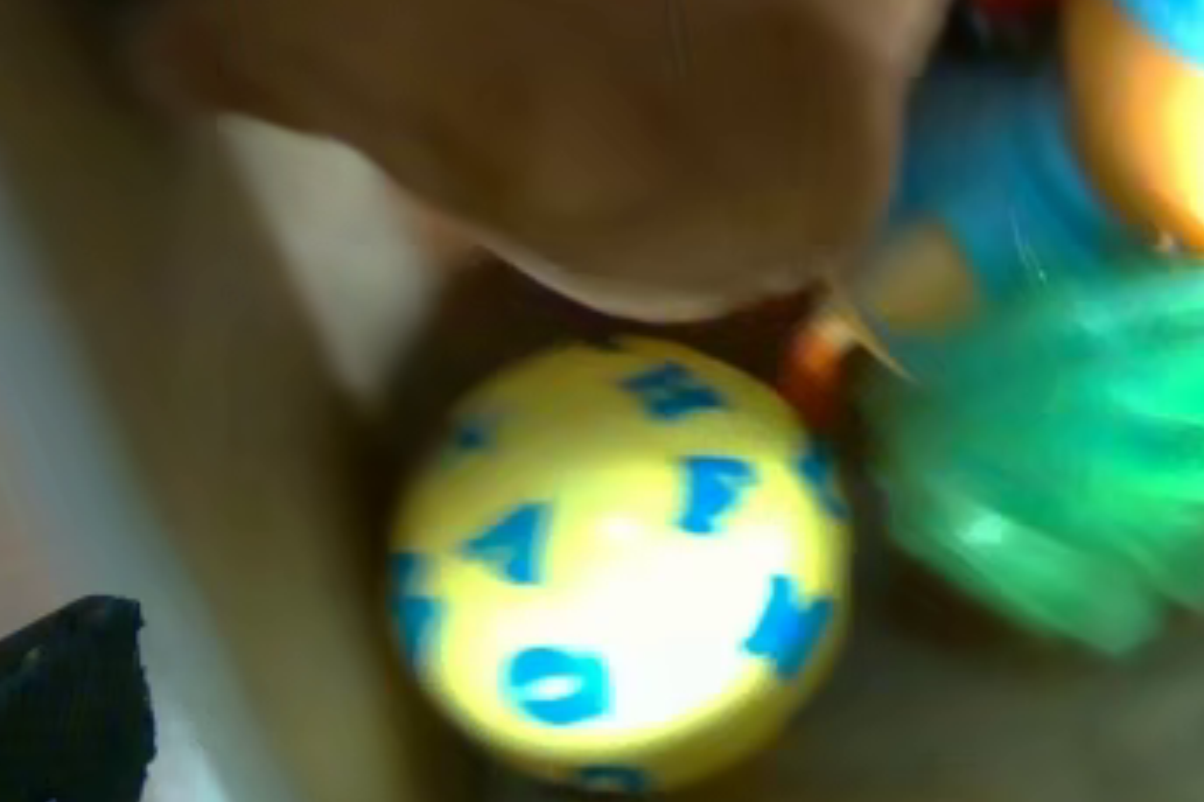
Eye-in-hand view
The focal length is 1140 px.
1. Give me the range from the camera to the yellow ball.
147 millimeters
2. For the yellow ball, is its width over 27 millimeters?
Yes
